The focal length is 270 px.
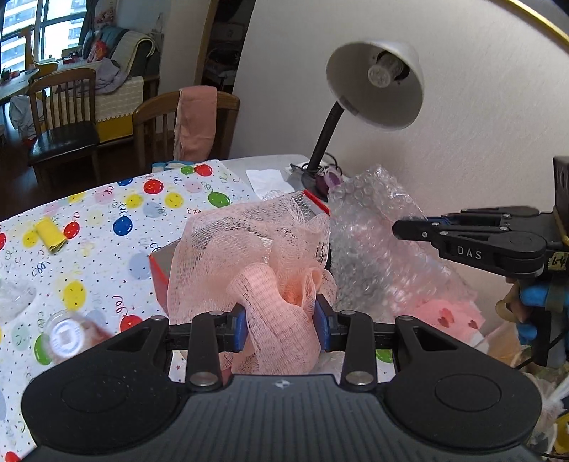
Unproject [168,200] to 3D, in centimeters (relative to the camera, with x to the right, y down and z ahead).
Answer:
(-22.0, -6.9, 48.4)

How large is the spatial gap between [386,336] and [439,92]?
603mm

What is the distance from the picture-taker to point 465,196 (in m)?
0.50

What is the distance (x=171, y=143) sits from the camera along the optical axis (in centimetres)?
96.7

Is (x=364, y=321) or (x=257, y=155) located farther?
(x=257, y=155)

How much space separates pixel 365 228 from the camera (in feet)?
0.78

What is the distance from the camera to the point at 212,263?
0.422 ft

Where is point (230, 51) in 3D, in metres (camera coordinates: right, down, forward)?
(-0.622, -2.257, 2.653)

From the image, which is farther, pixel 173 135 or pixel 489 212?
pixel 173 135

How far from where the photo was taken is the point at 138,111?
0.71m

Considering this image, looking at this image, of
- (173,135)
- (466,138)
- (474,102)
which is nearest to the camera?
(474,102)

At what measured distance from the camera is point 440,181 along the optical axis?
537mm

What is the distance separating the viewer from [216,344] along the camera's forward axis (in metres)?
0.07

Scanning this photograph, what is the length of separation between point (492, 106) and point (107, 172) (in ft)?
6.37

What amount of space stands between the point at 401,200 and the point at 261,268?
16.0 cm

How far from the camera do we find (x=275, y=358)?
11.3 centimetres

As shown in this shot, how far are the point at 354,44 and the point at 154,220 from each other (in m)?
0.42
